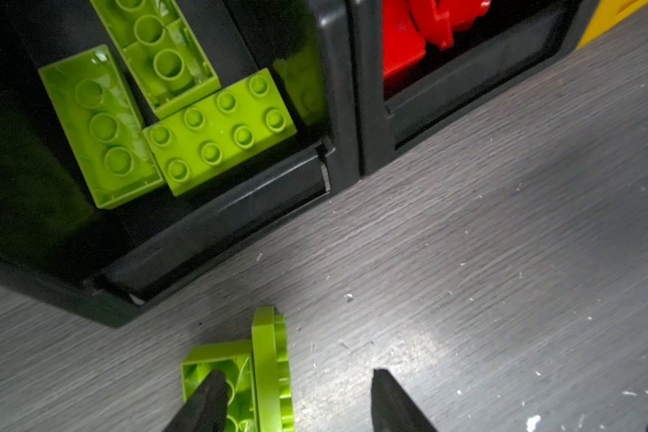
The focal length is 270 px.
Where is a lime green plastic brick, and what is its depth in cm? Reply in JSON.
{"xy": [88, 90], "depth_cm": 12.5}
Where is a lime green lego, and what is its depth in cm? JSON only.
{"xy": [239, 122], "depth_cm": 12.3}
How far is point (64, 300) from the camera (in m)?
0.090
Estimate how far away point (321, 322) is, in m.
0.147
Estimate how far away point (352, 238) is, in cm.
14.9
